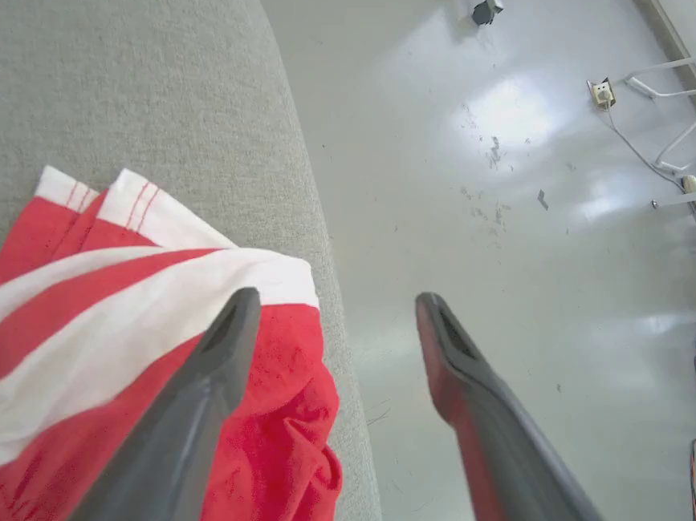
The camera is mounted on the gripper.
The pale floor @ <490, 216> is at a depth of 961 mm.
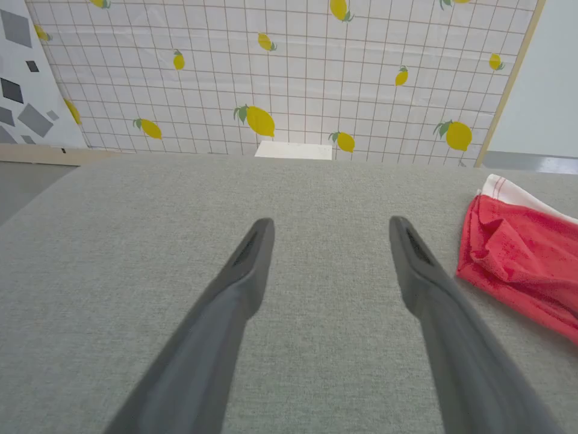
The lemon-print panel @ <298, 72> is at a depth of 753 mm.
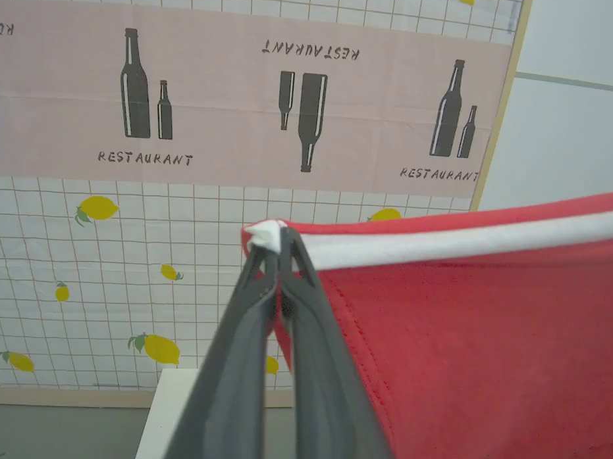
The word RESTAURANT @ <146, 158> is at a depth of 556 mm.
